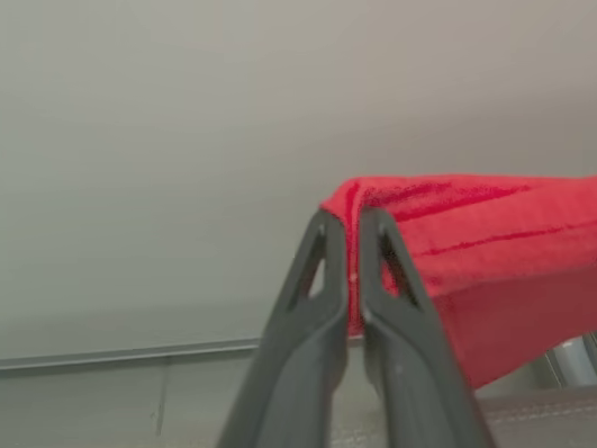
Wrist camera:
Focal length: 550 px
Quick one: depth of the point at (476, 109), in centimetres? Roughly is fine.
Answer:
Around 40 cm.
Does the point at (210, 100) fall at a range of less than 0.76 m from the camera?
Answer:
Yep.
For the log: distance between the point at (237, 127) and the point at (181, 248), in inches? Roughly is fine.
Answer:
Around 6 in.
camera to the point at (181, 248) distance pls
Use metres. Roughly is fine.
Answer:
Around 0.52 m.
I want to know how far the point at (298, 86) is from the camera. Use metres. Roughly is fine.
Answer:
Around 0.38 m.
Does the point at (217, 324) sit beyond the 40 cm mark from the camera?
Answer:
Yep.
